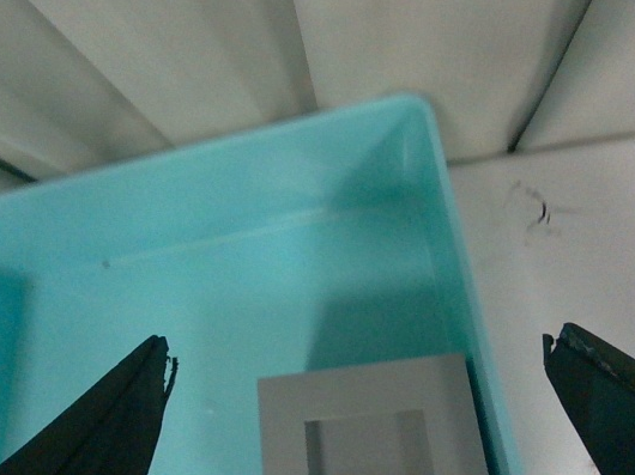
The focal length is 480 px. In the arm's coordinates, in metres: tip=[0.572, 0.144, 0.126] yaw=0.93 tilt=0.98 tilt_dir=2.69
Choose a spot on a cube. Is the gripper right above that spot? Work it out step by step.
Cube: pixel (368, 442)
Spot straight below the gripper: (390, 394)
Error right in the image ≈ -0.011 m
Error up in the image ≈ -0.018 m
Image right, in the arm's axes = (cos(yaw), sin(yaw)) = (cos(0.93), sin(0.93)) = (0.598, 0.802)
Image up, in the arm's axes = (-sin(yaw), cos(yaw)) = (-0.802, 0.598)
Move = error right * image right + error up * image up = -0.011 * (0.598, 0.802) + (-0.018) * (-0.802, 0.598) = (0.008, -0.020) m
New position = tip + move = (0.572, 0.144) + (0.008, -0.020) = (0.580, 0.124) m
Length of the move = sqrt(0.008^2 + (-0.020)^2) = 0.022 m
Lined up (within 0.02 m)? 0.022 >= 0.02, so no
